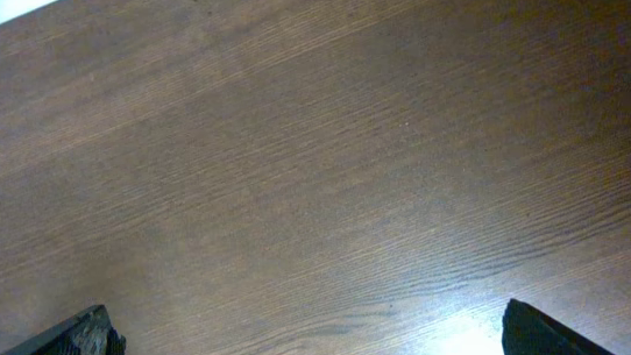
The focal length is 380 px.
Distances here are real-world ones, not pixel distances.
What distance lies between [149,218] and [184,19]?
0.675 ft

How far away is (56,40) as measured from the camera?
377 mm

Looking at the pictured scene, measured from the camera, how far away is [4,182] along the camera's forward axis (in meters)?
0.37

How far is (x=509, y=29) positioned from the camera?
1.276 feet

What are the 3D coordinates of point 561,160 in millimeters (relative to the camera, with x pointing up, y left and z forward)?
(17, -242, 384)

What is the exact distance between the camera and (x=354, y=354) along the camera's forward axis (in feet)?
1.22

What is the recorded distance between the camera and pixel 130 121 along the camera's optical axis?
0.38 m

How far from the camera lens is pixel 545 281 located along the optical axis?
37.9cm

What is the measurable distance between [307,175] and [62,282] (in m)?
0.27

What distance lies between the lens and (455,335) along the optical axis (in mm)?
374

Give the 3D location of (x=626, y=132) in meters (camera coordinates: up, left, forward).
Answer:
(0.044, -0.305, 0.387)

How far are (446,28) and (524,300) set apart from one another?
280 millimetres

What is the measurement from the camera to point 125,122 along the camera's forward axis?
375 mm

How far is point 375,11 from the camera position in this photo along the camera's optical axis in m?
0.39

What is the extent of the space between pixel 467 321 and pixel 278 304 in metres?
0.19

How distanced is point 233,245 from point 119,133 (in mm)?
163

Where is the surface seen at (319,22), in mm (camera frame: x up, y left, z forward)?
(155, -3, 384)

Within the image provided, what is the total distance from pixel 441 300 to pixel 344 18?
29.8 cm
